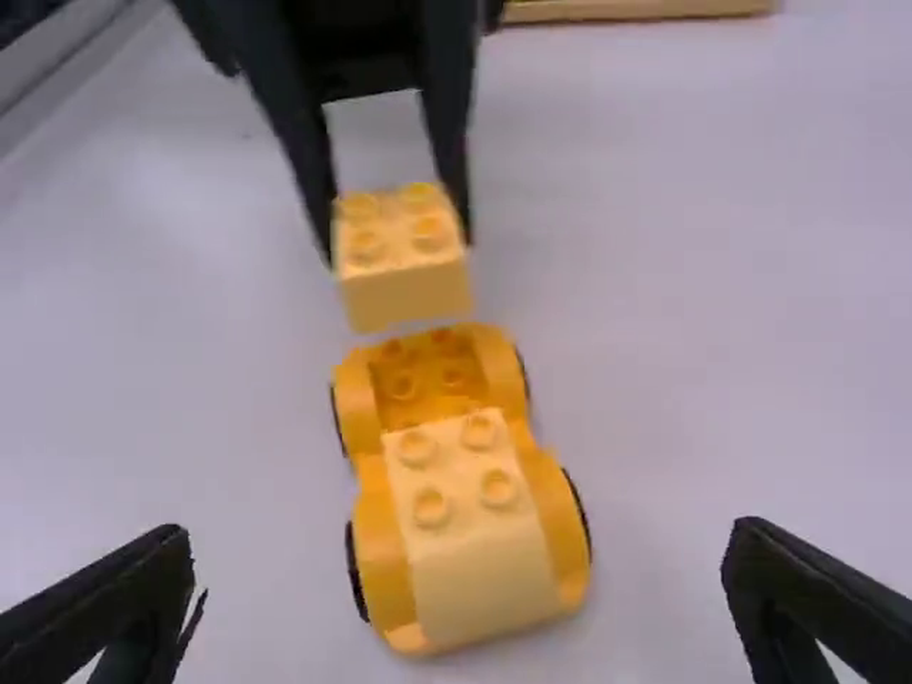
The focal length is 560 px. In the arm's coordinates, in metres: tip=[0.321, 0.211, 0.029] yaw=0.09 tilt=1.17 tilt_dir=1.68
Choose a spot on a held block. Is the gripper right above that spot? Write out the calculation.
Held block: pixel (408, 292)
Going straight down, the gripper lands at: (471, 634)
Error right in the picture ~ -0.014 m
Error up in the picture ~ 0.066 m
Picture right, in the arm's axes = (cos(yaw), sin(yaw)) = (cos(0.09), sin(0.09)) = (0.996, 0.090)
Picture up, in the arm's axes = (-sin(yaw), cos(yaw)) = (-0.090, 0.996)
Move = error right * picture right + error up * picture up = -0.014 * (0.996, 0.090) + 0.066 * (-0.090, 0.996) = (-0.020, 0.064) m
Goal = tip + move = (0.321, 0.211) + (-0.020, 0.064) = (0.301, 0.275) m
Distance to move = sqrt((-0.020)**2 + 0.064**2) = 0.067 m
Lined up (within 0.02 m)? 0.067 >= 0.02, so no
